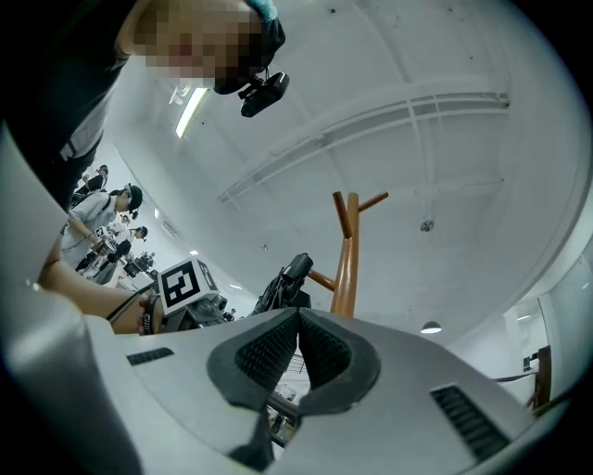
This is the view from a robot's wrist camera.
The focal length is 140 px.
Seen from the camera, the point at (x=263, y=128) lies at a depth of 1.88m.
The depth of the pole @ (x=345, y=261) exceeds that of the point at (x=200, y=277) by 0.06m.
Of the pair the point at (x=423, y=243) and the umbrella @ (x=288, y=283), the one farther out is the point at (x=423, y=243).
